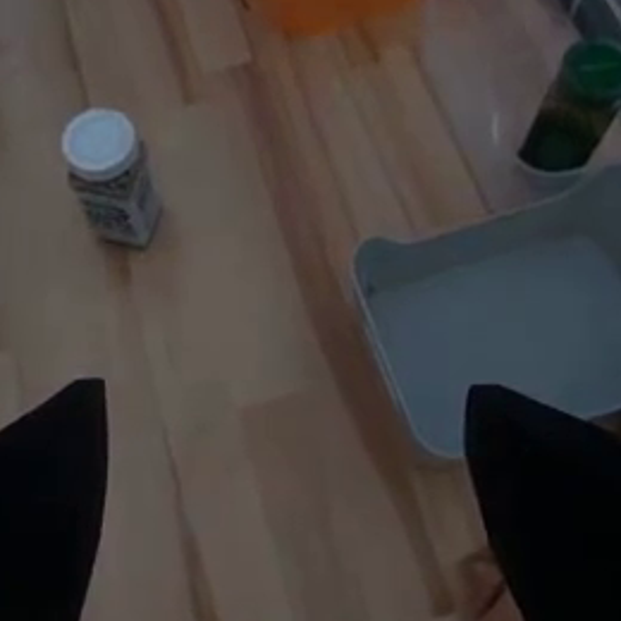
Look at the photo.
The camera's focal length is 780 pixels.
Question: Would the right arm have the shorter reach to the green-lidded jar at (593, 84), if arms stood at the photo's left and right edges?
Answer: yes

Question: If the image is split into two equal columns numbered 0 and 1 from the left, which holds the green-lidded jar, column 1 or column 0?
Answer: column 1

